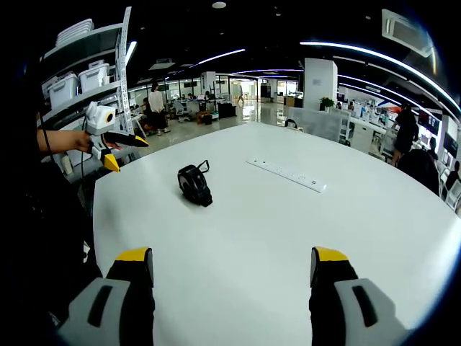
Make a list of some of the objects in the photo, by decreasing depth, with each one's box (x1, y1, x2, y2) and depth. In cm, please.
1. white pillar: [201, 71, 219, 94]; 512.1 cm
2. office chair: [174, 99, 190, 123]; 493.5 cm
3. white pillar: [303, 58, 338, 110]; 363.5 cm
4. white desk: [131, 113, 147, 138]; 316.4 cm
5. green potted plant: [320, 97, 334, 111]; 264.8 cm
6. office chair: [285, 119, 304, 133]; 101.6 cm
7. white power strip: [246, 159, 327, 193]; 42.0 cm
8. black tape measure: [178, 160, 212, 207]; 34.8 cm

